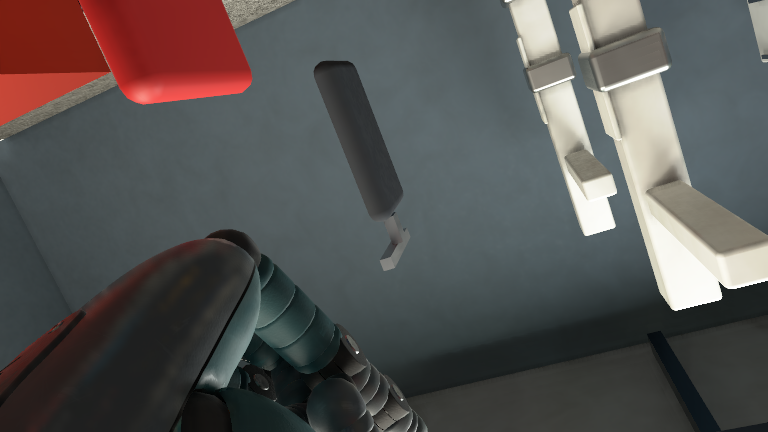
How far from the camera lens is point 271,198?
221.38 inches

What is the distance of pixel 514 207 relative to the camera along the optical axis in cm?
515.4

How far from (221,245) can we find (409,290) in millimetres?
5522

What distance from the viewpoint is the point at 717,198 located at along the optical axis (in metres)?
4.78

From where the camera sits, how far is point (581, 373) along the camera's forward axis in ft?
16.96

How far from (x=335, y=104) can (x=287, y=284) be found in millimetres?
1603

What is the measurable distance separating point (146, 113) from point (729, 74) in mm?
5432

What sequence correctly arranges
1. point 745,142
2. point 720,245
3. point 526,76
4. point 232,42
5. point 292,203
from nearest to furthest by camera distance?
point 232,42 → point 720,245 → point 526,76 → point 745,142 → point 292,203

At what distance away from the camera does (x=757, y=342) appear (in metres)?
4.65

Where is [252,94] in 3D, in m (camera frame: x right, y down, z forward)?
(-1.292, -1.194, 5.367)

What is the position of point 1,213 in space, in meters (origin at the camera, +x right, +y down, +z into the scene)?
(-4.264, -0.028, 6.087)

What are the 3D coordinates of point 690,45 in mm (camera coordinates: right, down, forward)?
(2532, -1409, 4512)

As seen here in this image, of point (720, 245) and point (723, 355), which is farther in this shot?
point (723, 355)

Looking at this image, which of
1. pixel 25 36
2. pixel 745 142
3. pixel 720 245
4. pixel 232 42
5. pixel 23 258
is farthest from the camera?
pixel 23 258

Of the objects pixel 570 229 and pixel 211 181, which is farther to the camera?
pixel 211 181

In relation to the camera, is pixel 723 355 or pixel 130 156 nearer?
pixel 723 355

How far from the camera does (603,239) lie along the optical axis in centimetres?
507.0

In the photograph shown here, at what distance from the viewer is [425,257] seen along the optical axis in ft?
17.92

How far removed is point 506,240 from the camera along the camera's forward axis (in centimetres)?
525.4

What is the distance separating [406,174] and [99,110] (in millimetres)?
3321

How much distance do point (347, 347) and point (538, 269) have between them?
534.7 centimetres

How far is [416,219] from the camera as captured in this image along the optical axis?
5376 mm

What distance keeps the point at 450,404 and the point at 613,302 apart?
1.88 metres
